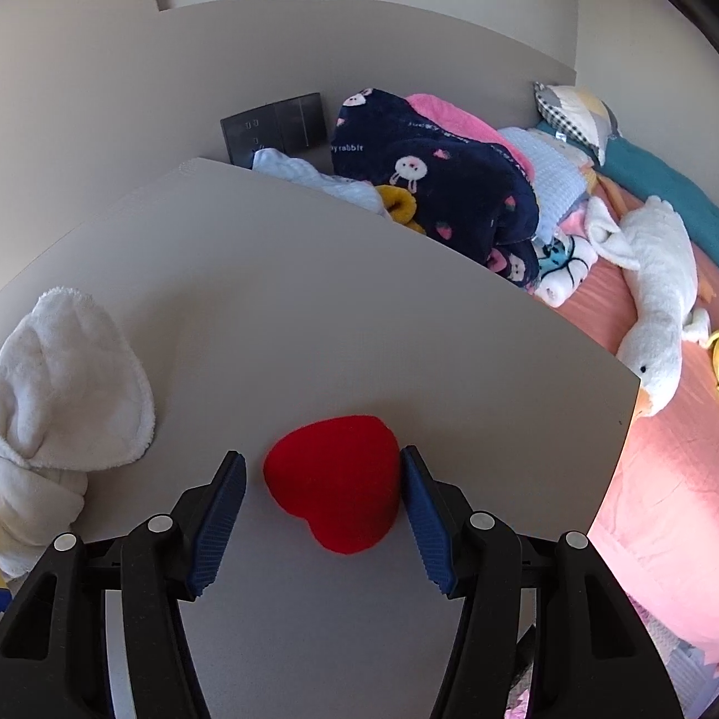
**Question:** Planning a pinch grasp on the red plush heart at 334,473: how wide is it? A rough figure will do.
**Answer:** 4 cm

**Question:** Compute the depth of the red plush heart at 334,473 in camera coordinates. A rough figure will do.
**Answer:** 11 cm

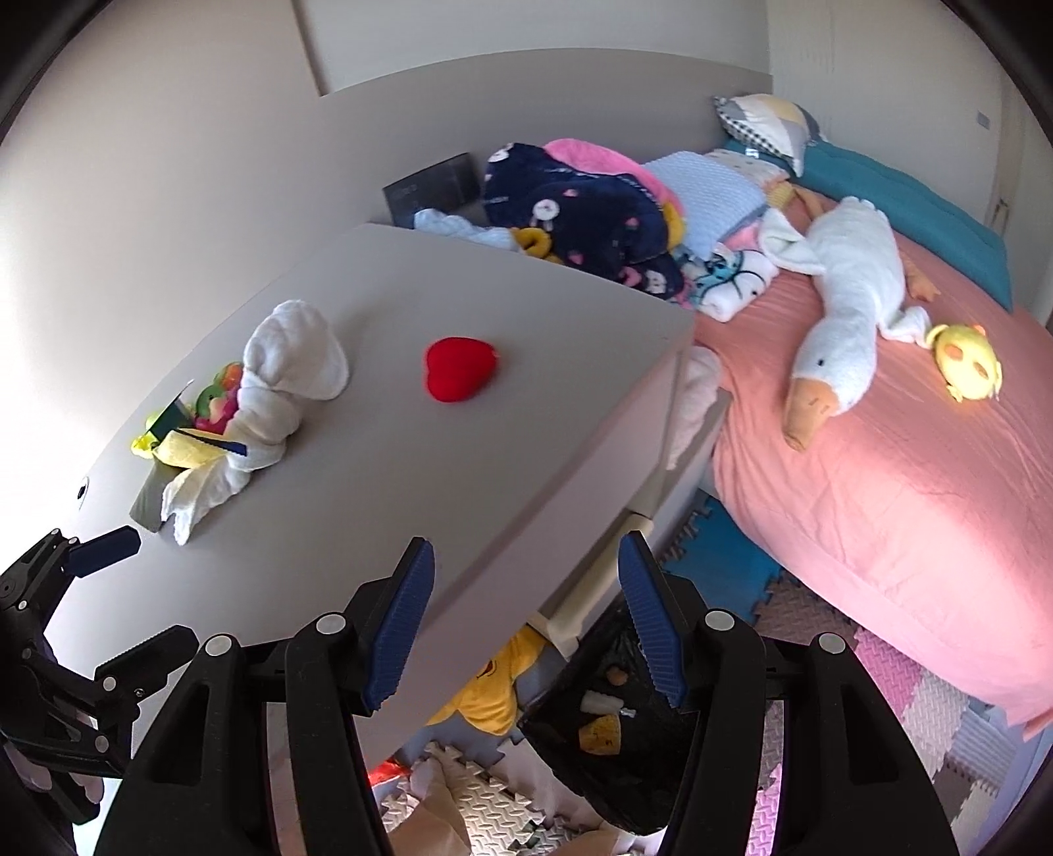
**Question:** Planning a pinch grasp on the red heart cushion at 459,367: how wide is it? A rough figure will do.
**Answer:** 4 cm

**Question:** Compute the depth of the red heart cushion at 459,367 in camera coordinates. A rough figure will do.
**Answer:** 24 cm

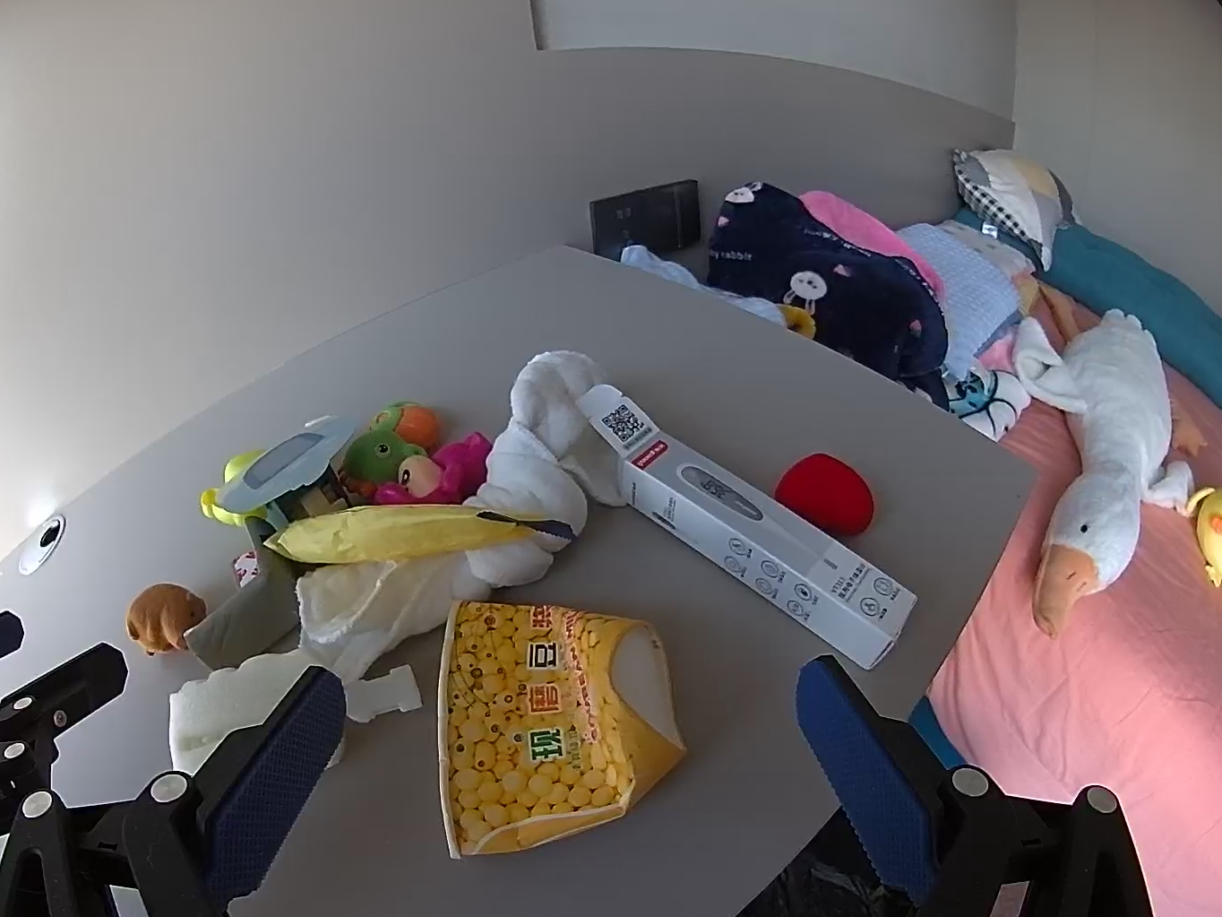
**Question:** Planning a pinch grasp on the white thermometer box at 816,580: how wide is it? A rough figure will do.
**Answer:** 4 cm

**Question:** Compute the depth of the yellow soybean-milk bag at 557,713 in camera coordinates. A rough figure will do.
**Answer:** 19 cm

